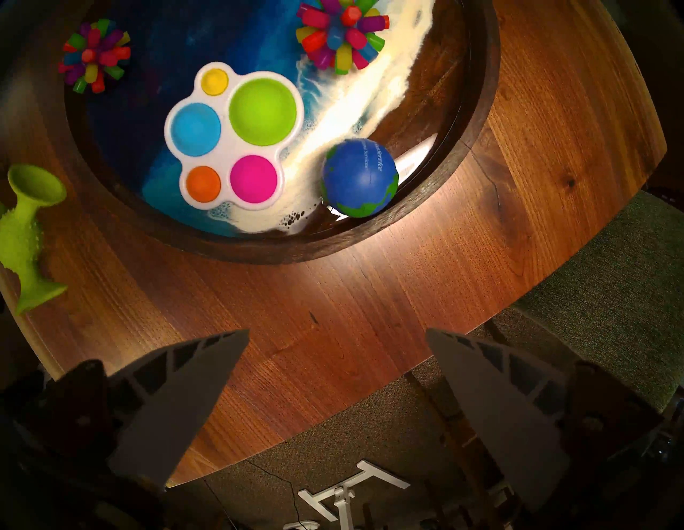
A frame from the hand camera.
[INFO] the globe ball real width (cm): 6
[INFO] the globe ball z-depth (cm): 19
